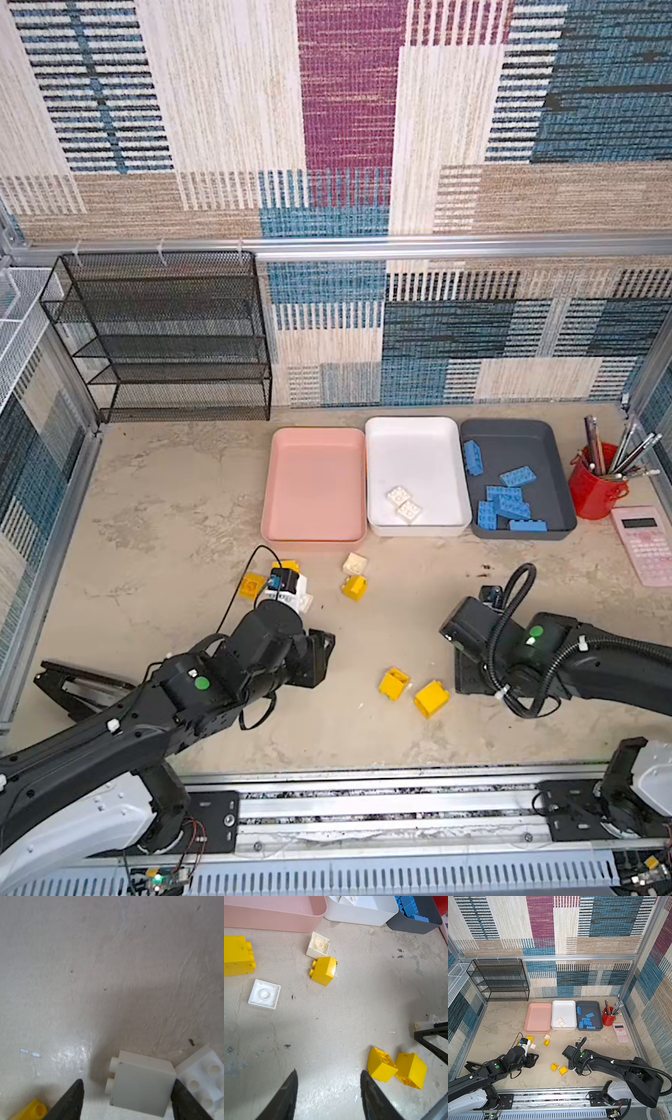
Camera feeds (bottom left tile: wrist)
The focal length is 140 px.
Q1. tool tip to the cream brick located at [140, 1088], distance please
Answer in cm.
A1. Around 1.2cm

